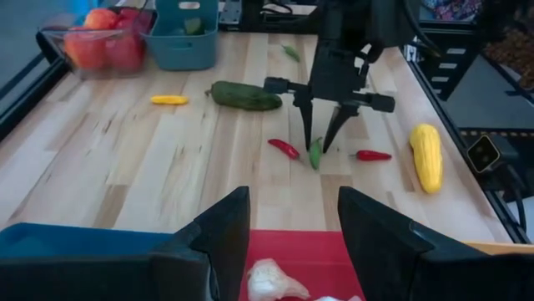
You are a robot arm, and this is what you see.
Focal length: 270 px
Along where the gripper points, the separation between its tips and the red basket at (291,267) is 14.0 centimetres.
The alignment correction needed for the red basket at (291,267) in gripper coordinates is 1.3 centimetres to the right and 16.4 centimetres down.
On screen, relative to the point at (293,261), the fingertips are higher.
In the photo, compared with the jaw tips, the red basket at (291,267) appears lower.
